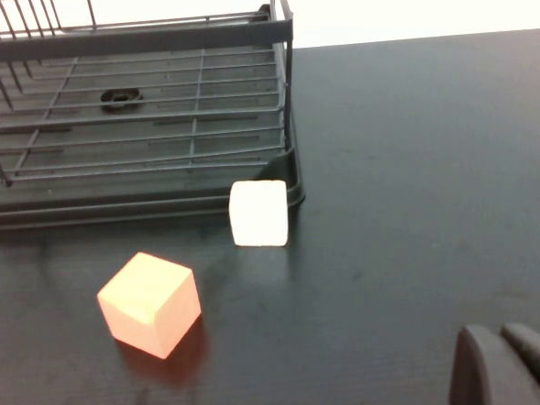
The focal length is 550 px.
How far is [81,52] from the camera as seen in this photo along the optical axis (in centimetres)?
33.4

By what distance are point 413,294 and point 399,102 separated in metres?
0.252

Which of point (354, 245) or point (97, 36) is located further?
point (354, 245)

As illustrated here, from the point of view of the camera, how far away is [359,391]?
0.296 meters

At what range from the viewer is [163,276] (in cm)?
31.4

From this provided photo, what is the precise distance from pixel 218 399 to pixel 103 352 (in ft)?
0.248

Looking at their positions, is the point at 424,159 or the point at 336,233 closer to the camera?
the point at 336,233

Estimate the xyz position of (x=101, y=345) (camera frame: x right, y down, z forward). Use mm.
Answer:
(-98, 84, 324)

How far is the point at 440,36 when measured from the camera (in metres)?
0.663

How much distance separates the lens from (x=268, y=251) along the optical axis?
383 millimetres

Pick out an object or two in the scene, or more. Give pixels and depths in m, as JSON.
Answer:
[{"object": "rack", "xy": [147, 103], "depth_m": 0.536}]

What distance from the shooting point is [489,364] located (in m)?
0.096

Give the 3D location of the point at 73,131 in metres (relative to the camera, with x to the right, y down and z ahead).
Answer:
(-0.173, -0.062, 0.496)

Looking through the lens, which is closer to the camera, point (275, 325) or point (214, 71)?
point (275, 325)

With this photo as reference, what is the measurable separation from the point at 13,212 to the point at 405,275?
0.280 metres

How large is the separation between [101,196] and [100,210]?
0.034ft

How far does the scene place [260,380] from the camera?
303mm

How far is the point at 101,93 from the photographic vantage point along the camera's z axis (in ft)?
1.829
